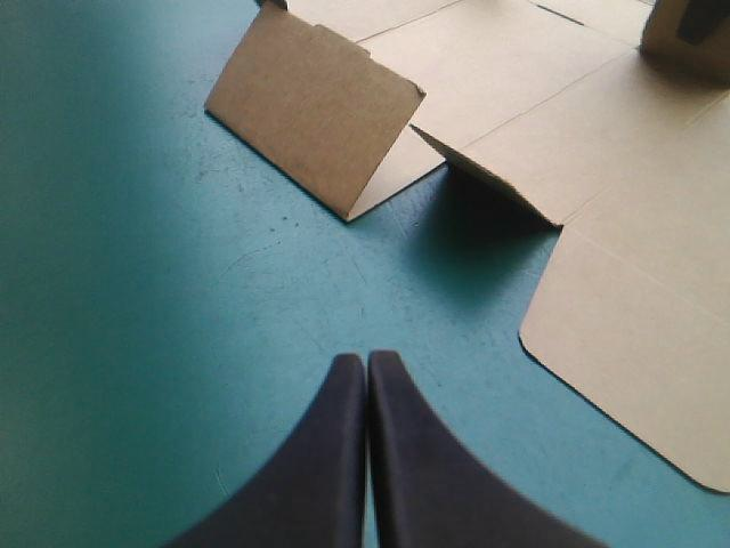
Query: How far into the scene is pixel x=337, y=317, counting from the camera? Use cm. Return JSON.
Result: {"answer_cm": 32.9}
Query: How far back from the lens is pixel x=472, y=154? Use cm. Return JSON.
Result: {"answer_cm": 44.2}
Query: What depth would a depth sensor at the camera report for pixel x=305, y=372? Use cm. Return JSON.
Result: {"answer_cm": 30.4}
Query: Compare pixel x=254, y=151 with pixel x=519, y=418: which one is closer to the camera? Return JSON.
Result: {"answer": "pixel x=519, y=418"}
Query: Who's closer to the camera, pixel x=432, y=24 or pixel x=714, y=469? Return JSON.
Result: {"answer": "pixel x=714, y=469"}
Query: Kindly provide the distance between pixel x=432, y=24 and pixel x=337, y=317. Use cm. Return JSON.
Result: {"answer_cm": 39.4}
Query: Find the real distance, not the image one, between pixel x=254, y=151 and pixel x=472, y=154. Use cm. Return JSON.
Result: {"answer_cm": 17.0}
